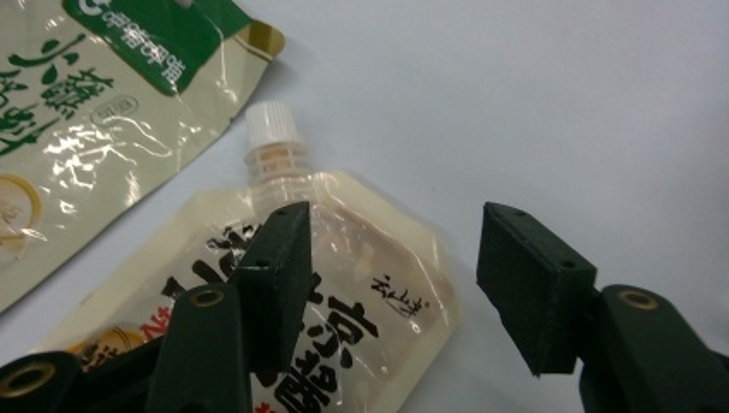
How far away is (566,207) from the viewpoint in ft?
0.456

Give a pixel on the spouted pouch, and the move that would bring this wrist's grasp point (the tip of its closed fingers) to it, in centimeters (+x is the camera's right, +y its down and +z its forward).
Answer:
(327, 284), offset (-2.1, 1.9, 0.9)

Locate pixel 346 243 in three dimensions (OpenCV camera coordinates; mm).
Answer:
(-6, 13, 130)

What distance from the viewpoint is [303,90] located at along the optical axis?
156mm

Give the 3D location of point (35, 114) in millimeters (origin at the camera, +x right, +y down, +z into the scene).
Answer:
(-121, -34, 137)

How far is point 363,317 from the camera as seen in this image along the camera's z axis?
11.8 cm

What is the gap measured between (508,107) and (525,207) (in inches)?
1.78

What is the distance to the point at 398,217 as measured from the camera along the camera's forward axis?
0.135 m

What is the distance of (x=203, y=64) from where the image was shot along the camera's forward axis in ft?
0.499

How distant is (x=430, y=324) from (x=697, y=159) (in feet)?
0.423

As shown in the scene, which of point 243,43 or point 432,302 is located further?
point 243,43

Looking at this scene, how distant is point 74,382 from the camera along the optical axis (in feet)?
0.177

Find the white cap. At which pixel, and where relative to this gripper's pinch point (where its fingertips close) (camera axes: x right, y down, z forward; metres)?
[274,123], offset (-0.044, -0.039, 0.034)

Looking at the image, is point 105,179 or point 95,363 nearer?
point 95,363

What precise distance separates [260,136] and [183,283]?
0.060 m

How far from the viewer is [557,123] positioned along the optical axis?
0.154 m

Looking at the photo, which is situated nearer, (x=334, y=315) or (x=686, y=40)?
(x=334, y=315)

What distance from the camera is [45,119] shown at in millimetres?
136

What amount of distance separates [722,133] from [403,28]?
141mm
